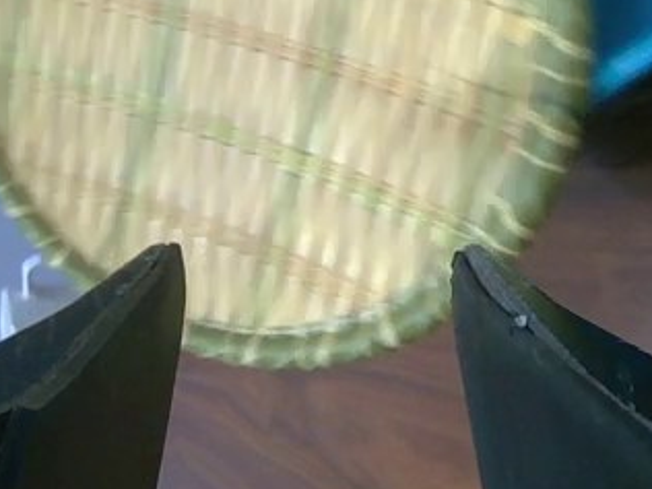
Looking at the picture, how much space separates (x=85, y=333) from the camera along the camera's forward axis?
10.0 cm

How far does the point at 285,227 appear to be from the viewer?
0.699 ft

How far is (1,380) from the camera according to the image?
0.283 feet

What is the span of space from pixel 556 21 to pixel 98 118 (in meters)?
0.128

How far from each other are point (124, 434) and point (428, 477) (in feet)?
0.876

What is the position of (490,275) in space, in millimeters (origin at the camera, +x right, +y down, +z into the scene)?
(25, 5, 127)

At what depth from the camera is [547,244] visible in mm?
278

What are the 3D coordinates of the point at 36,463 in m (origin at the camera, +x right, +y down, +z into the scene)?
(-0.027, 0.020, 0.078)

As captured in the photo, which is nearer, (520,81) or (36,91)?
(520,81)

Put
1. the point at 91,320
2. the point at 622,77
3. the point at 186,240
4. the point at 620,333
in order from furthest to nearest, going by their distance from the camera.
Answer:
the point at 620,333
the point at 186,240
the point at 622,77
the point at 91,320

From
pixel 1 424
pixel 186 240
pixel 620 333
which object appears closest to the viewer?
pixel 1 424

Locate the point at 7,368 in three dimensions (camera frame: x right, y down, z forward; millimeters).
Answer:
(-35, 13, 90)

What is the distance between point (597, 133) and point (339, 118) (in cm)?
9.8

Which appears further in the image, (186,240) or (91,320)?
(186,240)

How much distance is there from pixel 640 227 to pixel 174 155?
138 mm

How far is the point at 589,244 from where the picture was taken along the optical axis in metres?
0.261

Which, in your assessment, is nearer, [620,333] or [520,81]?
[520,81]

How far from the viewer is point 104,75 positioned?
0.219m

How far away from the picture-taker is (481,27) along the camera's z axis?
172 mm

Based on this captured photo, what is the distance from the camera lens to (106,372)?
99 millimetres

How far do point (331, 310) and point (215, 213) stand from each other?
0.041 meters

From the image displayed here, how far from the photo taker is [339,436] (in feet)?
1.391

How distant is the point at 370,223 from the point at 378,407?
0.659 feet
